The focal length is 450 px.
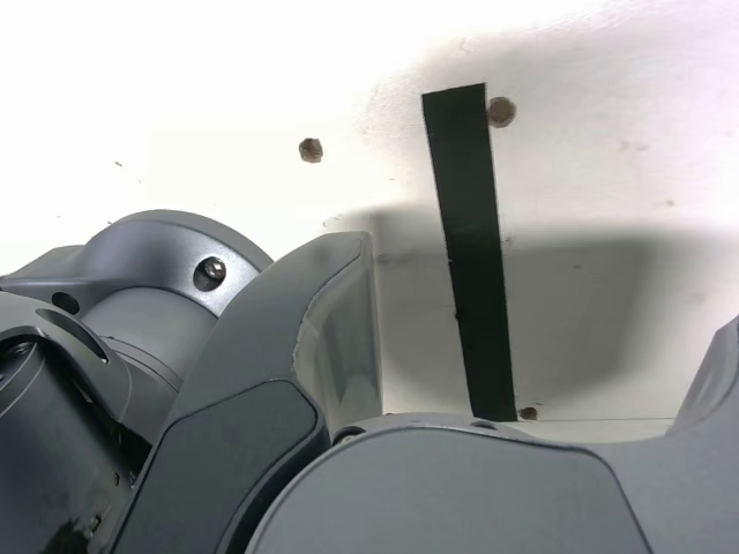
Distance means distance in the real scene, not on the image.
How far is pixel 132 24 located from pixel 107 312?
0.10 meters

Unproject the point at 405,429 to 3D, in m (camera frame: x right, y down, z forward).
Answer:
(0.005, 0.021, 0.062)

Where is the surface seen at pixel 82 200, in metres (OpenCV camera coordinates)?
(-0.117, -0.032, 0.184)

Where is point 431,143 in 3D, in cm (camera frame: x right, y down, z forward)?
(2.2, -4.5, 15.0)

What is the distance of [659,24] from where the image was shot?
0.406ft

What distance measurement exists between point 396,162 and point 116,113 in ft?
0.34

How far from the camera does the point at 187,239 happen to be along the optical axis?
6.76 inches

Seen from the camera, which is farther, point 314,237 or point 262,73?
point 314,237

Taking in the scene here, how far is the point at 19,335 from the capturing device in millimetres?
100

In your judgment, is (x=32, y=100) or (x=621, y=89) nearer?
(x=621, y=89)

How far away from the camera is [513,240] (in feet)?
0.54

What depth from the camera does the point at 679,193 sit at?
146 millimetres

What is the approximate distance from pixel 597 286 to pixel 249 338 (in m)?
0.14

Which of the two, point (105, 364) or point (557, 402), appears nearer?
point (105, 364)

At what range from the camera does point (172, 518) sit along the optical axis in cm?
5.8

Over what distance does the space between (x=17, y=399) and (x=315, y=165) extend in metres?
0.11

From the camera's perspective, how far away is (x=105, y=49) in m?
0.15

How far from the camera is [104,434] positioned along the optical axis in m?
0.12

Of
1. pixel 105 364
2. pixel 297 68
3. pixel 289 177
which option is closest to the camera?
pixel 105 364

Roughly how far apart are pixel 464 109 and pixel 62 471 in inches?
5.81

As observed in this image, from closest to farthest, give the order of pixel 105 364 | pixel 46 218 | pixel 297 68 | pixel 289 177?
pixel 105 364
pixel 297 68
pixel 289 177
pixel 46 218

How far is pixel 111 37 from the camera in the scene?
149mm

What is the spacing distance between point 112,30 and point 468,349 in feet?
0.58
